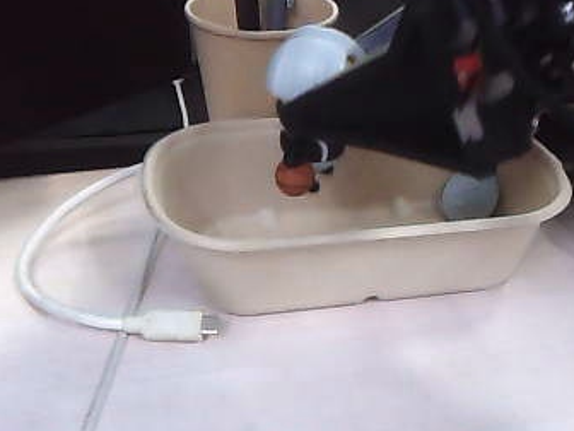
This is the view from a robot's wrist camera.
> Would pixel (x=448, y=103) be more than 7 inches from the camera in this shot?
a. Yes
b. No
a
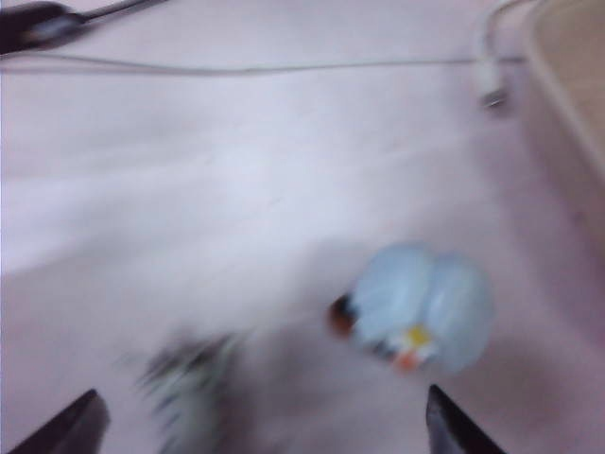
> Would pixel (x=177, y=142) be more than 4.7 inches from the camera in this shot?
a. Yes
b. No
a
